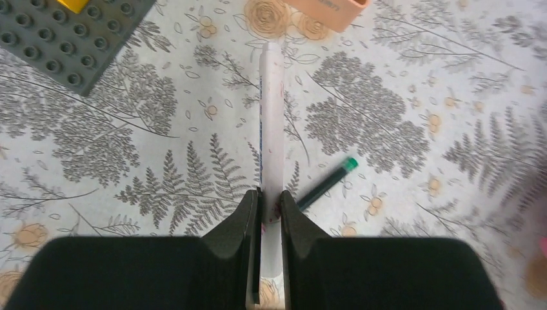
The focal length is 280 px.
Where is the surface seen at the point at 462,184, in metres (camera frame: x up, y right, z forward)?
(-0.025, 0.179, 0.262)

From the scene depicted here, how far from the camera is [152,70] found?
21.6 cm

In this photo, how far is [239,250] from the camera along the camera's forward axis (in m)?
0.07

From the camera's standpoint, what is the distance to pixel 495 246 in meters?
0.27

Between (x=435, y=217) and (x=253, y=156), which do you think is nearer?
(x=253, y=156)

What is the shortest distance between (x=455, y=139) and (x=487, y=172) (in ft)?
0.16

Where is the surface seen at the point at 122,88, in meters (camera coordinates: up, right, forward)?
(0.053, -0.118, 0.212)

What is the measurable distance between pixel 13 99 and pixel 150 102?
95mm

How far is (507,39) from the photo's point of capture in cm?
27.2

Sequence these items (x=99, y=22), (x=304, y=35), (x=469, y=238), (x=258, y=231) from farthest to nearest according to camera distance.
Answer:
(x=469, y=238)
(x=304, y=35)
(x=99, y=22)
(x=258, y=231)

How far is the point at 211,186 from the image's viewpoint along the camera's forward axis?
223 mm

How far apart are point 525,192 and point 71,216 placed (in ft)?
1.34

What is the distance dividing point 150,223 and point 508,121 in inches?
13.53

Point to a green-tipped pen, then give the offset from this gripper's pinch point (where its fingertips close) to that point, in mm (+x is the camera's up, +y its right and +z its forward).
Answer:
(326,184), offset (-3, 45, 82)

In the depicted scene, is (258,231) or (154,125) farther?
(154,125)

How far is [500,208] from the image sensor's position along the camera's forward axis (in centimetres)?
26.8

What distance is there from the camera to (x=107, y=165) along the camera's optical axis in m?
0.21

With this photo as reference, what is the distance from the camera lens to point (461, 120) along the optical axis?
262 millimetres
